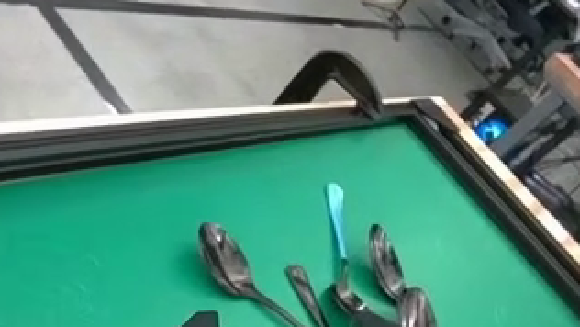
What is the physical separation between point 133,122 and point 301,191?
0.532 ft

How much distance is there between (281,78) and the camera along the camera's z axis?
2.564m

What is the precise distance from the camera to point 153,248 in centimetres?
35.8

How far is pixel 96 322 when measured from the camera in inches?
11.69

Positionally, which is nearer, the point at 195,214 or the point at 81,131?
the point at 81,131

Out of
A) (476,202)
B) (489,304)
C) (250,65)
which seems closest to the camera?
(489,304)

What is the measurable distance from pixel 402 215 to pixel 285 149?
137 mm

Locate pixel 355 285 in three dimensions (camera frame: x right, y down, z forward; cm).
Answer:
(4.9, 9.4, 45.6)

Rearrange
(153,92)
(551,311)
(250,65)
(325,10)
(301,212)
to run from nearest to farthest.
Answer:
1. (301,212)
2. (551,311)
3. (153,92)
4. (250,65)
5. (325,10)

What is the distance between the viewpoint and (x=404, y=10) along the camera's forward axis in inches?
169.75

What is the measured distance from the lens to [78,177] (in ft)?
1.185

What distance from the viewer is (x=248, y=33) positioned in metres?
2.660

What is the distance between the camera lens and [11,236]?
11.89 inches

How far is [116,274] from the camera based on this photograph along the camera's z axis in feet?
1.073

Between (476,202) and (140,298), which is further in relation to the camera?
(476,202)

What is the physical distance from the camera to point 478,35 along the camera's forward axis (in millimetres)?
4352

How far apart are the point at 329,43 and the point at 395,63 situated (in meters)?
0.537

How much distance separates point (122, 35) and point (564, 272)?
1.722m

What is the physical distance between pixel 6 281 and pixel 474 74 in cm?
434.8

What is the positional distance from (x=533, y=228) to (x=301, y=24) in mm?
2473

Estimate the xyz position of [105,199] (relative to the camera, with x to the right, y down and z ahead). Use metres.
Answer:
(-0.115, 0.022, 0.362)

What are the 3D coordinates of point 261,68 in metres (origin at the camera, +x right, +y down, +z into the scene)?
(-0.125, -0.381, 2.502)

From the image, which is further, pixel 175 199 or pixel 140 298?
pixel 175 199
